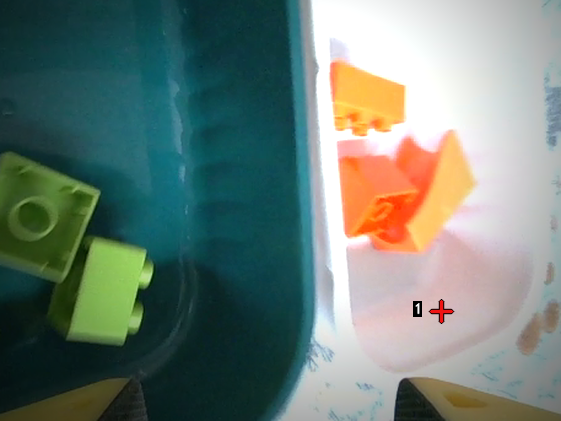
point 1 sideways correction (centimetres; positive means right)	+9.9
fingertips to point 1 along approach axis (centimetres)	15.1
